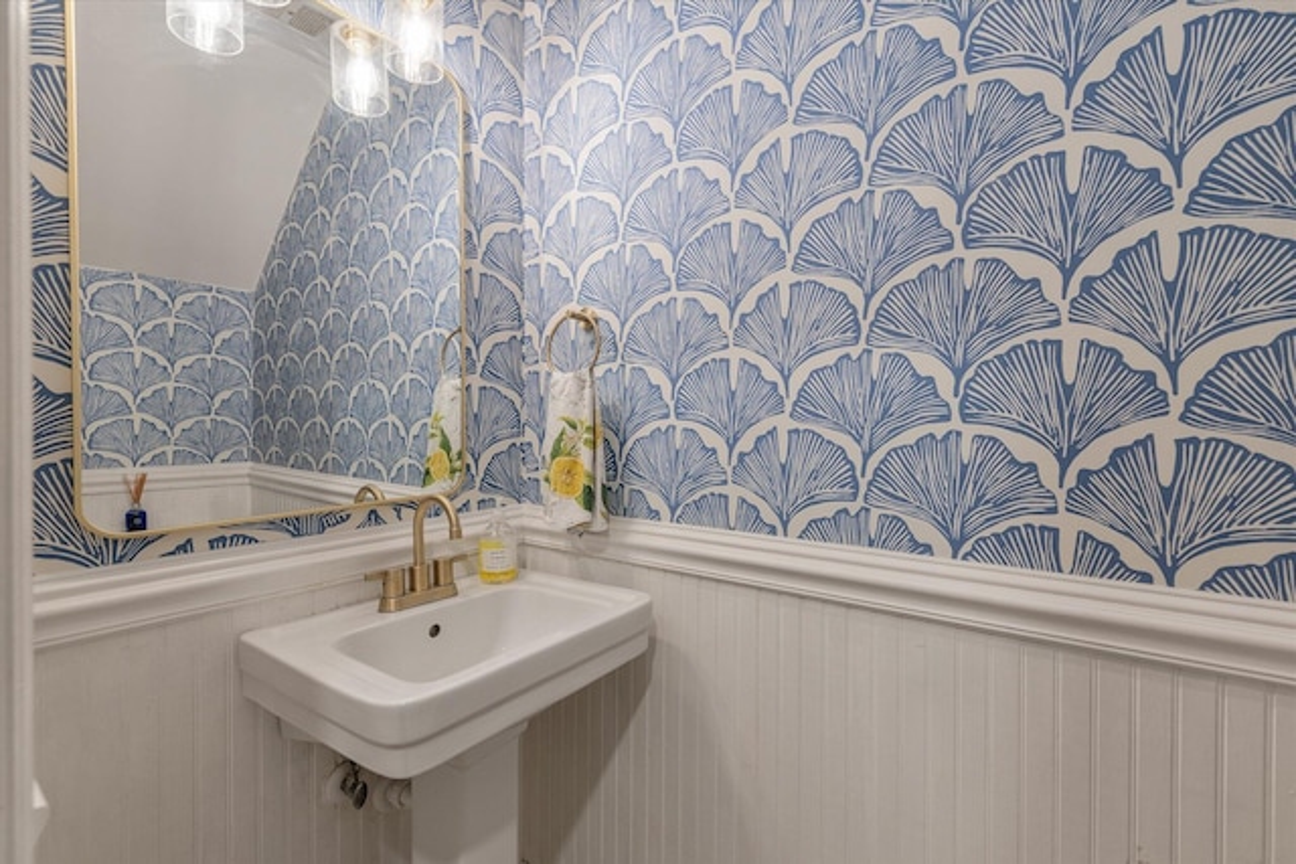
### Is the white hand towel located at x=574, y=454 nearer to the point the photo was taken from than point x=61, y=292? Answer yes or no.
No.

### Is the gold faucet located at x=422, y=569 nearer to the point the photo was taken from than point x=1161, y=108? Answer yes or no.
No.

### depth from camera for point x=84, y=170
I'd estimate 96.4 centimeters.

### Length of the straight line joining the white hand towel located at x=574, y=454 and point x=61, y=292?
Roughly 76.0 centimeters in a straight line.

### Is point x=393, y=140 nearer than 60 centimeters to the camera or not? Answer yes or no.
No.

